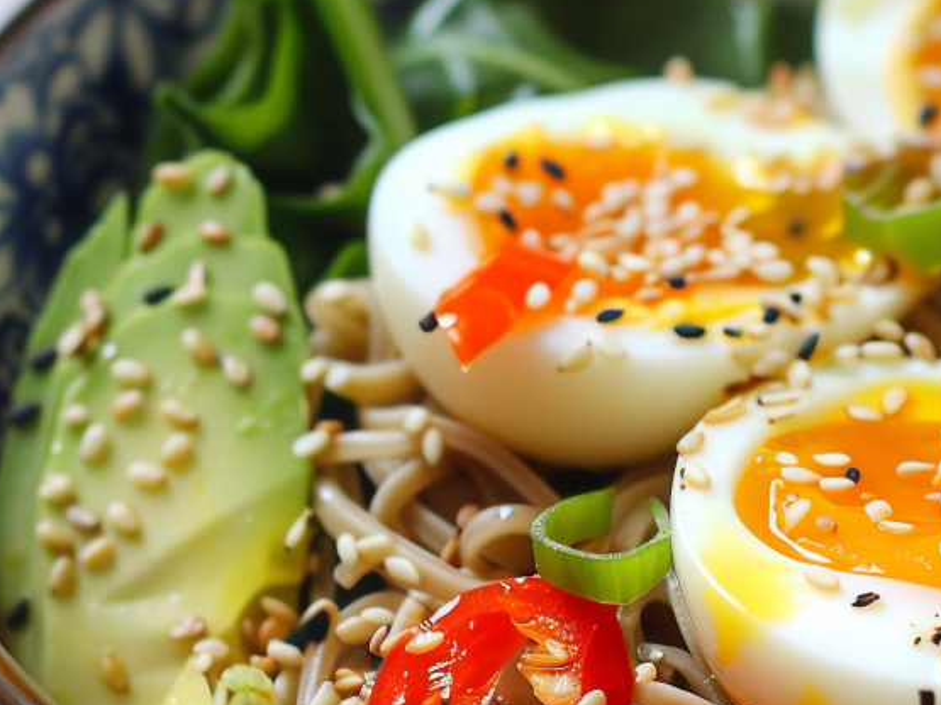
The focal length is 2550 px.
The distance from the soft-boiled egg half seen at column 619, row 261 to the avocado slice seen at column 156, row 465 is 0.050 m.
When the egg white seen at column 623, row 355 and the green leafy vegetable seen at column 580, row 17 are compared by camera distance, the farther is the green leafy vegetable.
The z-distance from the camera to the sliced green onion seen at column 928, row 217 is 0.255 m.
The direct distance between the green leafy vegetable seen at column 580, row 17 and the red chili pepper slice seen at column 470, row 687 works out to 0.112 m.
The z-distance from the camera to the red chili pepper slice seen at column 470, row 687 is 0.228 m.
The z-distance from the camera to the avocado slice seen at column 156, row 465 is 0.248 m.
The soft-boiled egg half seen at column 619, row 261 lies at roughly 0.255 m from the camera.
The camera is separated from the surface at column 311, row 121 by 0.286 m.
